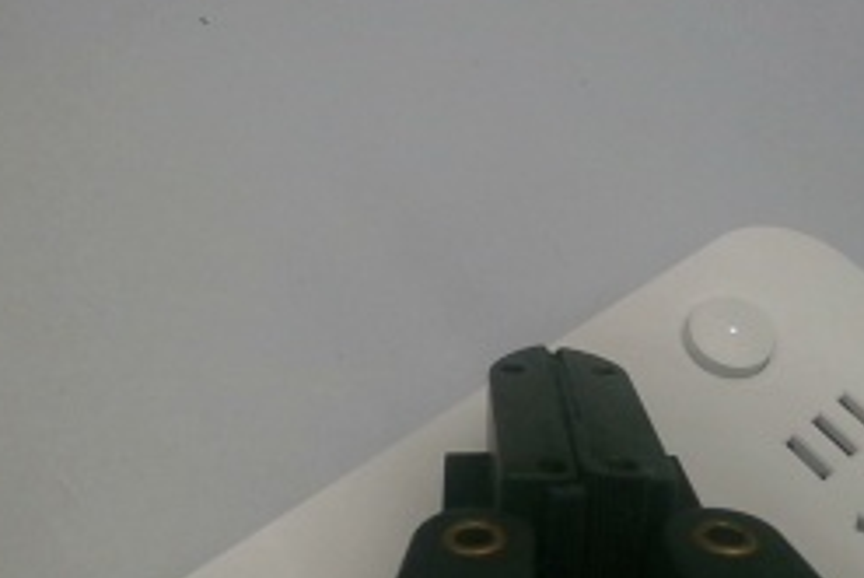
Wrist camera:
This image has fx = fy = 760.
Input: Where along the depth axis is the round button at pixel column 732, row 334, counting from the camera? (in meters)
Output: I'd say 0.123 meters.
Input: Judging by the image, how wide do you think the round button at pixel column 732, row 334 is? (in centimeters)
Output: My estimate is 1.4 centimeters.
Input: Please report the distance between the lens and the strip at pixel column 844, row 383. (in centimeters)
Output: About 12.0 centimeters from the camera.
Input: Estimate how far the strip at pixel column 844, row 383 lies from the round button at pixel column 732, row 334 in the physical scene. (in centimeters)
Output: Looks like 1.9 centimeters.
